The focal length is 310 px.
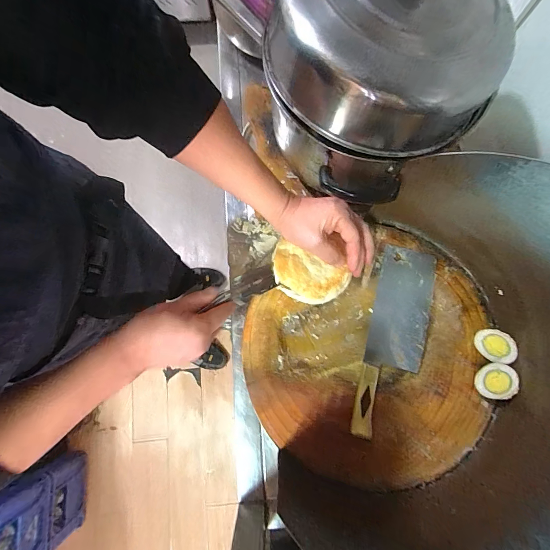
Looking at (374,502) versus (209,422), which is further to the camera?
(209,422)

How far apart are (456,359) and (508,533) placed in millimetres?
197

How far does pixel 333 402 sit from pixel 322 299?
0.471 feet

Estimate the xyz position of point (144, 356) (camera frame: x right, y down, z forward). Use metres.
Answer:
(-0.149, 0.093, 0.360)

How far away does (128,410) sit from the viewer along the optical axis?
132.9 centimetres

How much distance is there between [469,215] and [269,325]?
0.300 metres

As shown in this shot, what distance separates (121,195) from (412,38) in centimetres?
40.3

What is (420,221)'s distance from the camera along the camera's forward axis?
0.458 m

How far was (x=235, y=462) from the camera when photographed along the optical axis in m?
1.255

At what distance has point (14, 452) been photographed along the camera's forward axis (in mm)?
305

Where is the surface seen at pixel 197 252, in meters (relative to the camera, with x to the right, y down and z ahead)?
(-0.361, -0.106, 1.455)

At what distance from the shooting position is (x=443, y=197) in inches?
15.63

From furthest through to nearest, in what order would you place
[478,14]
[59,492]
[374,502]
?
[59,492], [374,502], [478,14]

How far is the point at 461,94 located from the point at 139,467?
5.469 ft

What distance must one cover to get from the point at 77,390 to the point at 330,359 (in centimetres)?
32.6

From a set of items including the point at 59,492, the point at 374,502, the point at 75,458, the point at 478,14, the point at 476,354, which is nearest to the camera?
the point at 478,14

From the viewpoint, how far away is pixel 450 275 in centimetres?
46.8

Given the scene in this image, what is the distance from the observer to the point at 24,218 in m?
0.261

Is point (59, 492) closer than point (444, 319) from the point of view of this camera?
No

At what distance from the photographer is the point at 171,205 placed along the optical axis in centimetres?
148.8

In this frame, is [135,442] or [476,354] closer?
[476,354]

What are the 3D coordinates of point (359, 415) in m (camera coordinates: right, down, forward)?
(0.113, 0.188, 0.420)

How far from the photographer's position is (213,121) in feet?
1.103
